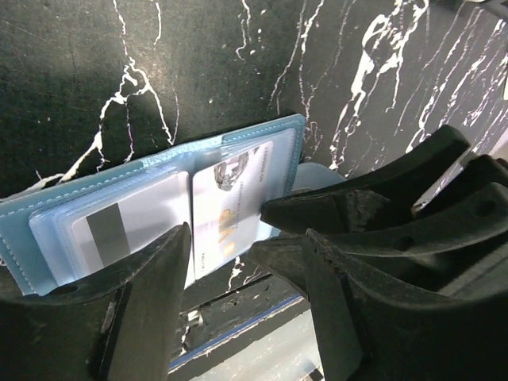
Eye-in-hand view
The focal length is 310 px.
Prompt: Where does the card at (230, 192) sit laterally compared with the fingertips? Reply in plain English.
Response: The left-right offset of the card at (230, 192) with respect to the end effector is 0.8 cm to the left.

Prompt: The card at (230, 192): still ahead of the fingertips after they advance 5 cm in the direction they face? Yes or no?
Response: no

